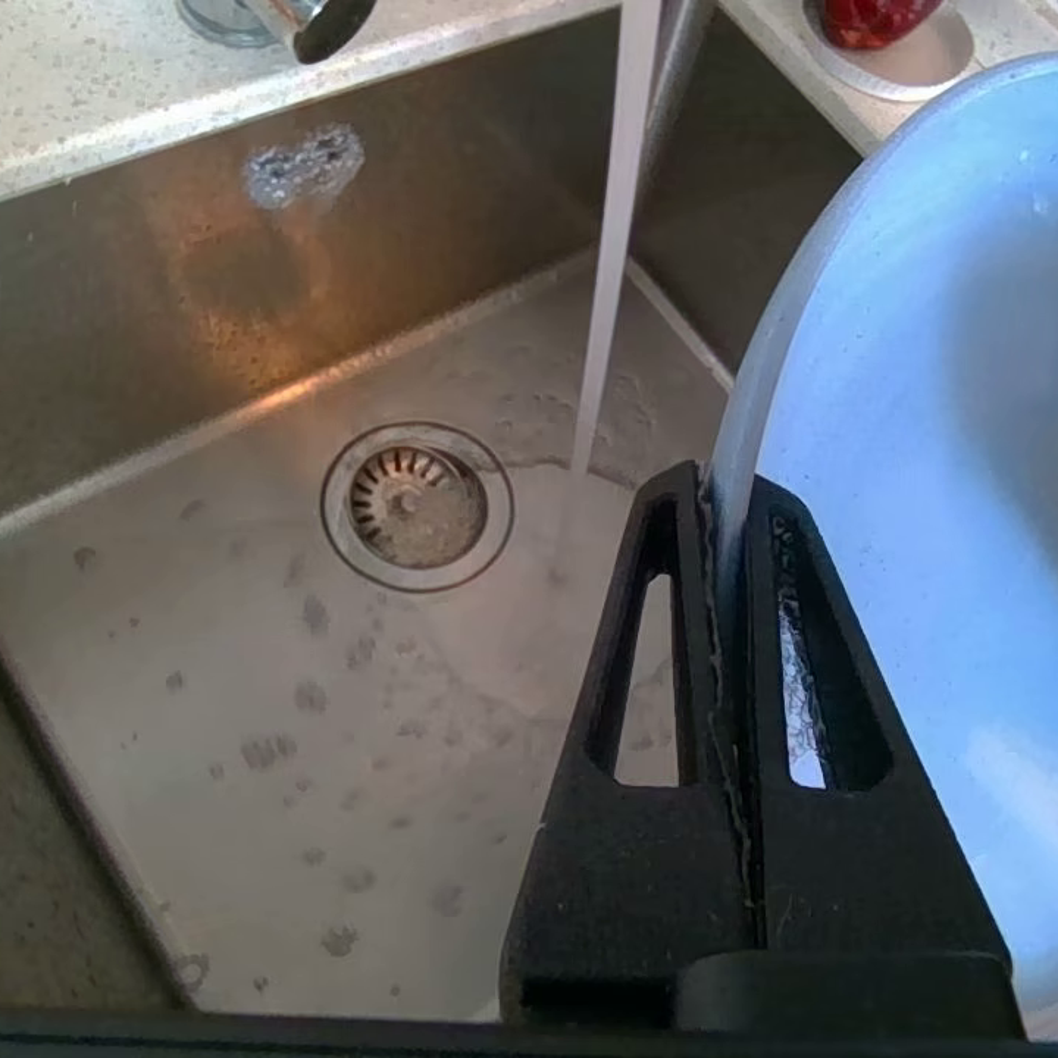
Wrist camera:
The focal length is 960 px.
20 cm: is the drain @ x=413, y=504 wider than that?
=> no
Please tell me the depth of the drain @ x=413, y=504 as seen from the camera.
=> 55.8 cm
